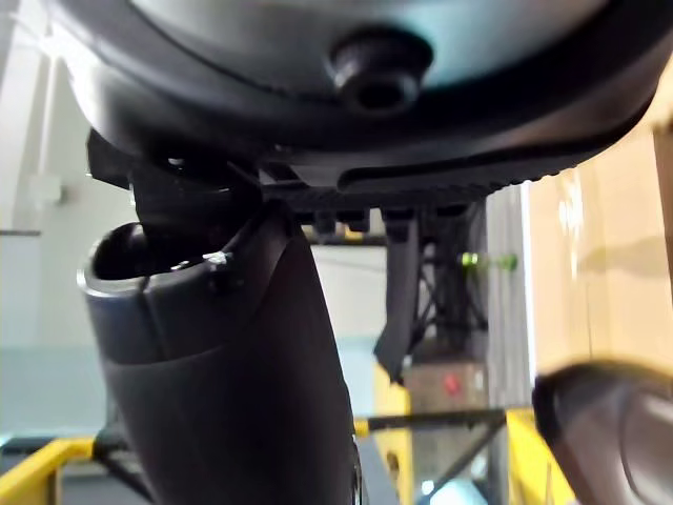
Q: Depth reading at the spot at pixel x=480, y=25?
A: Estimated at 1.7 in.
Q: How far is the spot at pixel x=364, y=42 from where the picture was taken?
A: I'd estimate 1.7 in.
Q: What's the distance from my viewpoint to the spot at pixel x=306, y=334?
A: It's 3.0 in away.
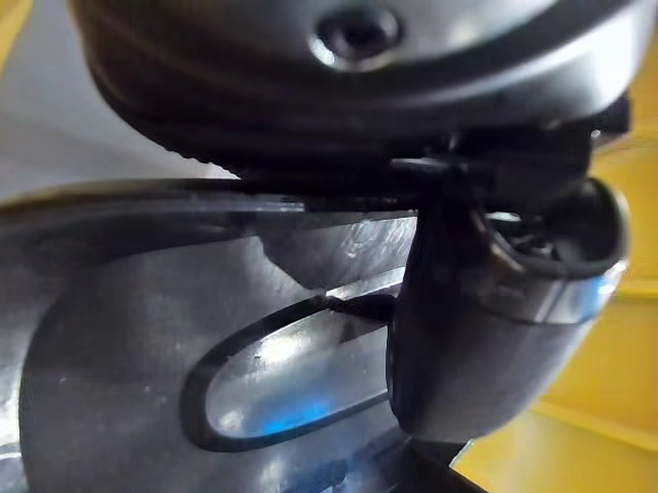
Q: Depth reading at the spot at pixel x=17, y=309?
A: Estimated at 2.1 in.
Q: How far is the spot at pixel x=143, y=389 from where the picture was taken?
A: I'd estimate 2.8 in.
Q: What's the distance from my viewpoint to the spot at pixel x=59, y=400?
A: It's 2.4 in away.
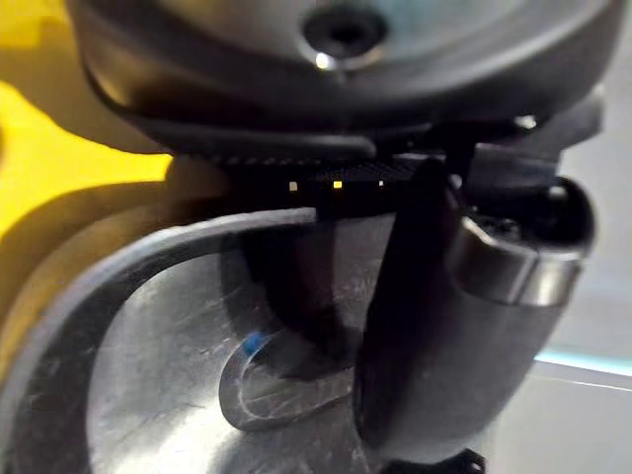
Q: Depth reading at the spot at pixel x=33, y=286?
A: Estimated at 2.5 in.
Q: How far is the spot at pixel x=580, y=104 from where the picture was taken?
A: I'd estimate 2.0 in.
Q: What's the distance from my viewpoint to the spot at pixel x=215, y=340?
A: It's 3.4 in away.
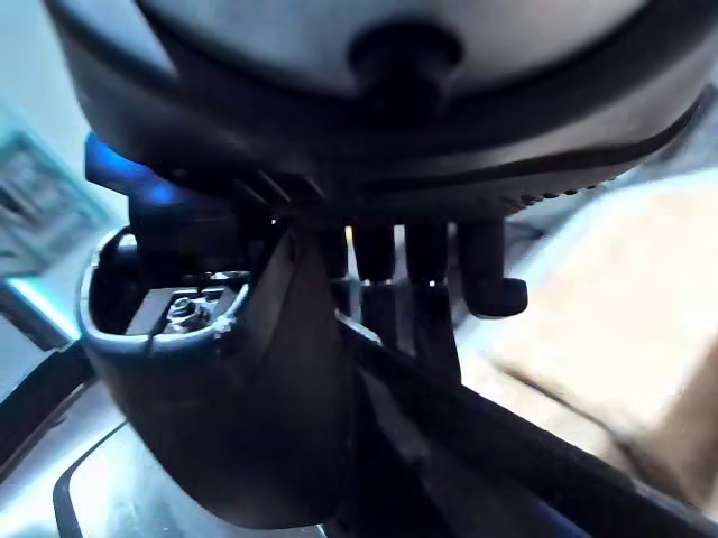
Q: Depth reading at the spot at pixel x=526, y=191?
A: Estimated at 2.7 in.
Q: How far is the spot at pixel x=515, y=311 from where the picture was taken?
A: I'd estimate 4.2 in.
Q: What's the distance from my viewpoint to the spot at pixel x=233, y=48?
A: It's 1.8 in away.
